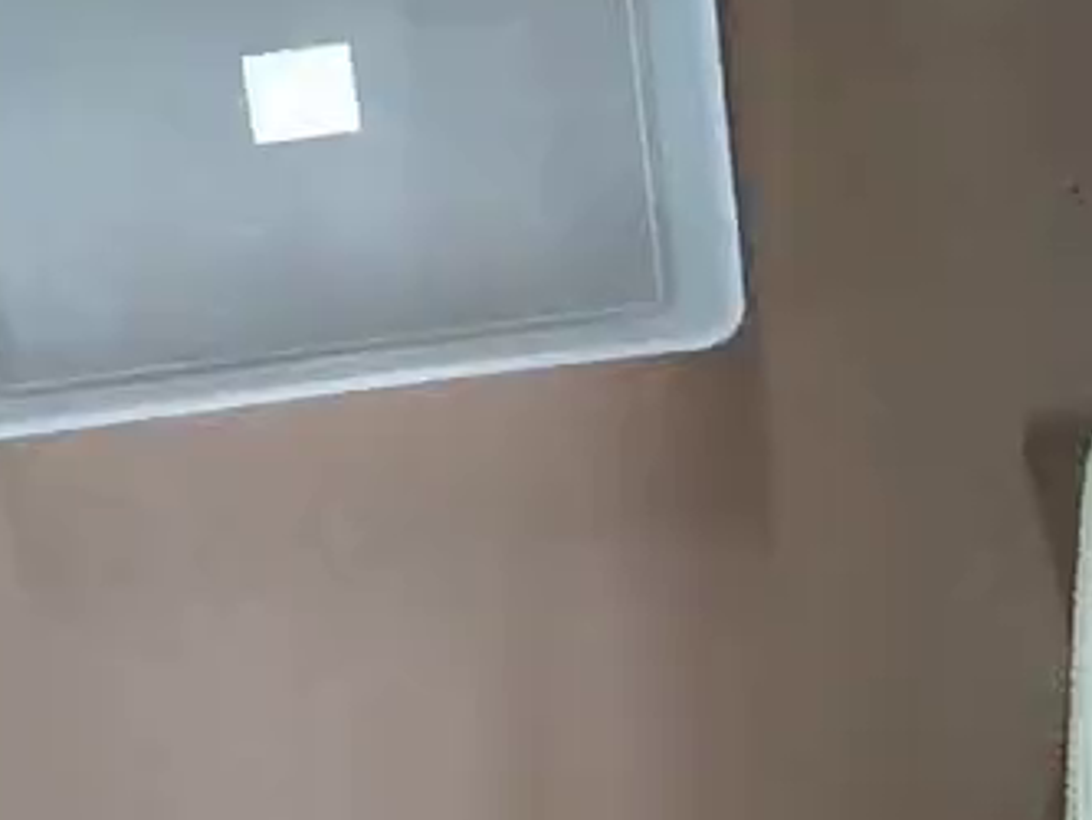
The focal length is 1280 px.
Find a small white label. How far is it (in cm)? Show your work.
Position in the image: (303, 93)
Edge pixels: (246, 103), (356, 86)
Size in pixels = √((356 - 246)² + (103 - 86)²) = 111 px
Real size ≈ 4.7 cm
Depth = focal length × real size / size in pixels = 1280 × 4.7 / 111 = 54.2 cm
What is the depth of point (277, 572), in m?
0.56
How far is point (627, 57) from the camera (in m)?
0.53
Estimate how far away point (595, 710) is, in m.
0.57
